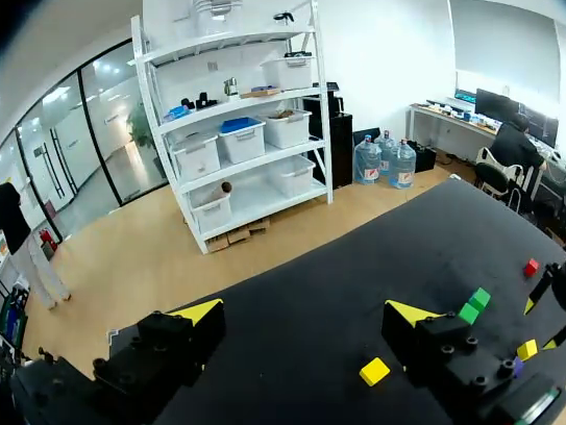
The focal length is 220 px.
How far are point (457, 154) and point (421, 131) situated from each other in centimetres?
65.8

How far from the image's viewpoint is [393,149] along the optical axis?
177.2 centimetres

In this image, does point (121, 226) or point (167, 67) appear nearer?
point (167, 67)

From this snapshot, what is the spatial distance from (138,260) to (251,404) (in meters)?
1.82

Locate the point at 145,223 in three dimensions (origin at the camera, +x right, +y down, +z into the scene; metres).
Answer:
(-1.493, 0.098, 2.038)

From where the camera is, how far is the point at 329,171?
1715mm

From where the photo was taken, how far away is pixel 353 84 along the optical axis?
71.33 inches

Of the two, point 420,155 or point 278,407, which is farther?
point 420,155

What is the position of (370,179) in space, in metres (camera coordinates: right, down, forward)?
(0.831, -0.322, 1.968)

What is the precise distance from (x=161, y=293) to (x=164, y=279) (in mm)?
123

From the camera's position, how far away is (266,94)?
1.20 meters

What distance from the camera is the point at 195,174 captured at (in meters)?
1.29

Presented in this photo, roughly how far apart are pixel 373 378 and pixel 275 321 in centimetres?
18.7

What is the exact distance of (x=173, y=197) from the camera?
242.0cm

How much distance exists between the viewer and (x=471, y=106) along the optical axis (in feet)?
5.73

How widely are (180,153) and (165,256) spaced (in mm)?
883

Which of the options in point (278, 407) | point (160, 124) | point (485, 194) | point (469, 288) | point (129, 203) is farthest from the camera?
point (129, 203)

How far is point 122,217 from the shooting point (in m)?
2.25

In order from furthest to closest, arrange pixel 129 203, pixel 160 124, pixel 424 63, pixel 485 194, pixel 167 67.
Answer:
pixel 129 203 → pixel 424 63 → pixel 167 67 → pixel 160 124 → pixel 485 194

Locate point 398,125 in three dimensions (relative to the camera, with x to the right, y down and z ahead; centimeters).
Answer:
(135.7, -106.9, 222.1)

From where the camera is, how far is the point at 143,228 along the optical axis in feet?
6.47

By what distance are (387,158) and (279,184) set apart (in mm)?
1053

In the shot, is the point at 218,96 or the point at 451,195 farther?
the point at 218,96
